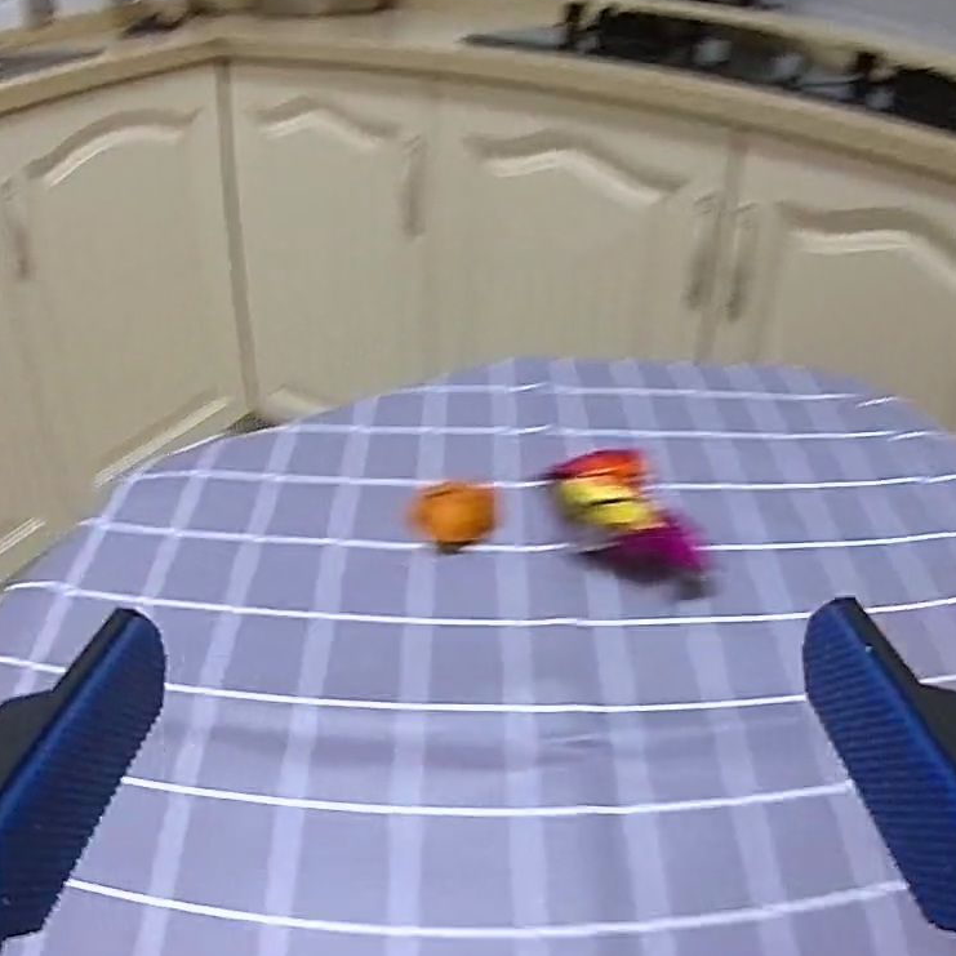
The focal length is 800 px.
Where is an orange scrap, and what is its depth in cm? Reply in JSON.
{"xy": [452, 515], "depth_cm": 30.5}
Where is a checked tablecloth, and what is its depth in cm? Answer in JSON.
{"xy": [539, 870], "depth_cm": 19.0}
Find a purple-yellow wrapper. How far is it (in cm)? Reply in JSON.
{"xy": [623, 515], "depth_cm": 28.3}
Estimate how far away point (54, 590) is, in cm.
26.8
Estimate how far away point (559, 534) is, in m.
0.311
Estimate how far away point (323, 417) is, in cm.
37.8
